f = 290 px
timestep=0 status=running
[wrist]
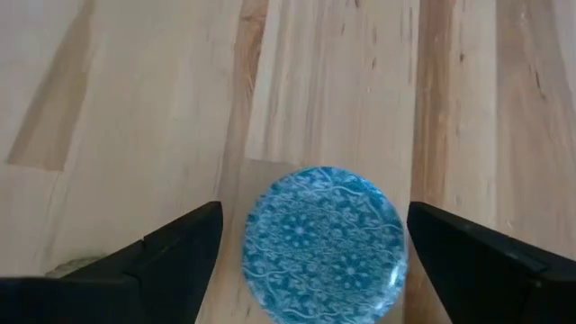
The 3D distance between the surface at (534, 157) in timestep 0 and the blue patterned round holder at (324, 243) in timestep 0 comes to 0.127 metres.
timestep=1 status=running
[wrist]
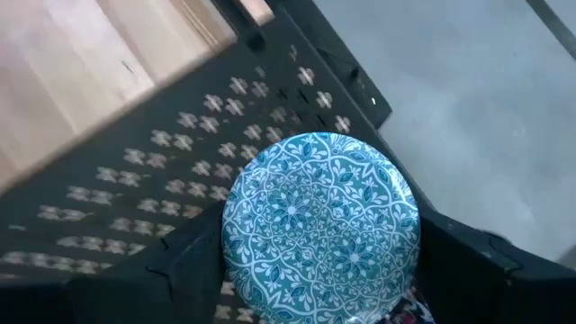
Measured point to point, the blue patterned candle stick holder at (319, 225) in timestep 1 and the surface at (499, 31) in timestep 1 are 1.629 metres apart.
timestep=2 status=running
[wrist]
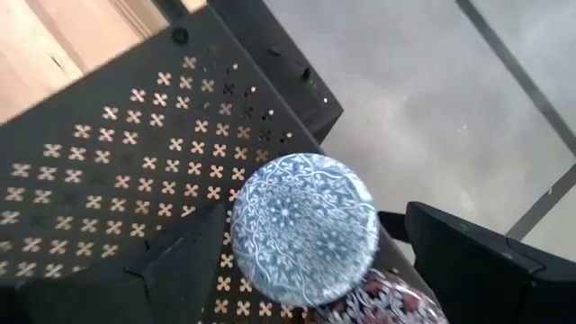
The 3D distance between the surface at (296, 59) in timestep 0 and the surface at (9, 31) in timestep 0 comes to 0.157 metres.
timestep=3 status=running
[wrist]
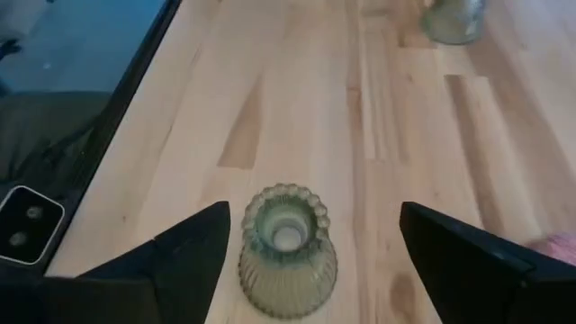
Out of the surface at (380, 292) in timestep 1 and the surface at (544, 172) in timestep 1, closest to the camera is the surface at (380, 292) in timestep 1.
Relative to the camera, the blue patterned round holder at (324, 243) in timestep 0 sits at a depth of 0.099 metres.
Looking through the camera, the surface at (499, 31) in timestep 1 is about 1.291 metres away.
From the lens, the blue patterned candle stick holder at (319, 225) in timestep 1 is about 0.086 metres away.
